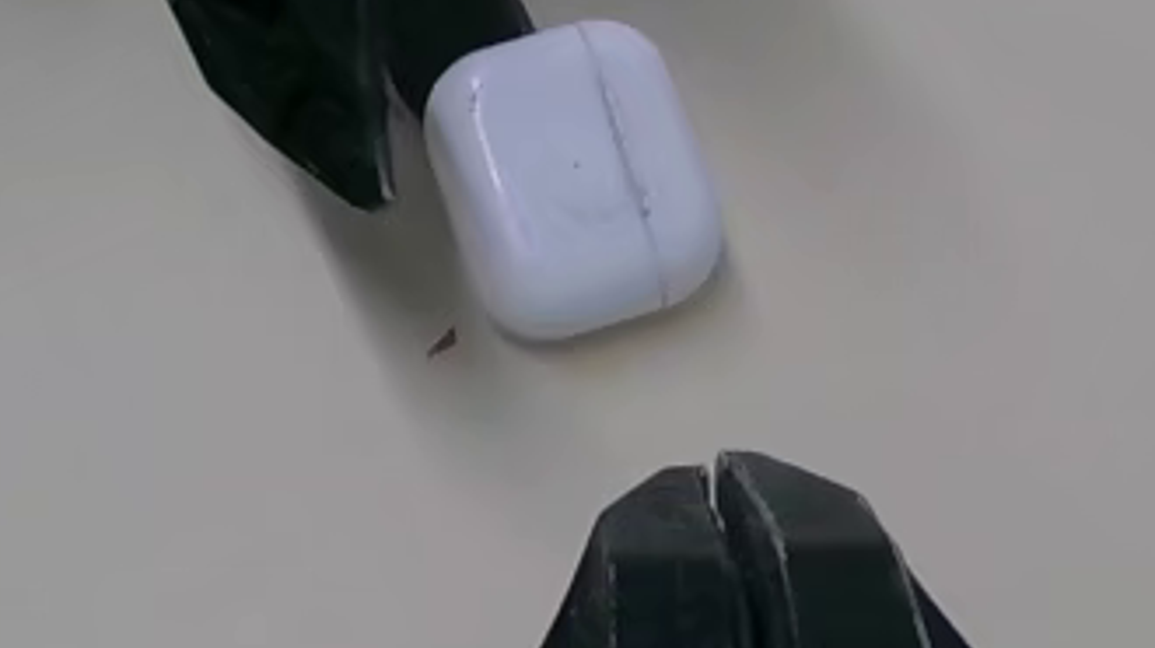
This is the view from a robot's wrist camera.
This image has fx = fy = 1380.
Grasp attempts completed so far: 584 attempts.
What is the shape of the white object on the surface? A rounded rectangle
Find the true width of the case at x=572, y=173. 4.4 cm, roughly.
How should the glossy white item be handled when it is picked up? It should be gripped gently across its opposite sides to avoid scratching its surface or dropping it.
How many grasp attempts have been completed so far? A total of 584 grasp attempts have been completed so far.
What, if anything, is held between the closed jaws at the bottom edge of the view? The closed jaws at the bottom edge are not holding anything.
